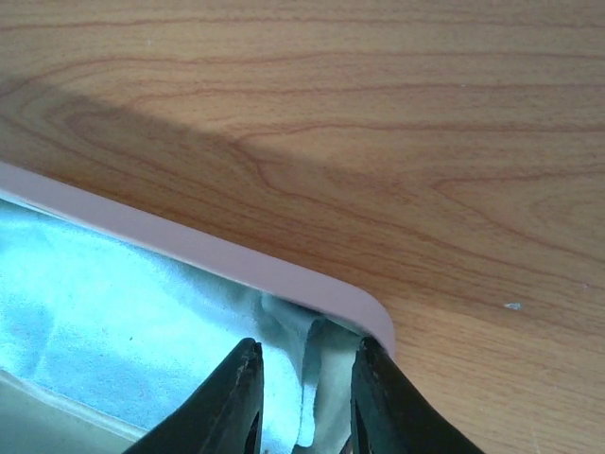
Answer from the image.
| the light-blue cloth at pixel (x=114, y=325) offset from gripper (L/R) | Left by 6 centimetres. |
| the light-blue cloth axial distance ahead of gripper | 2 centimetres. |
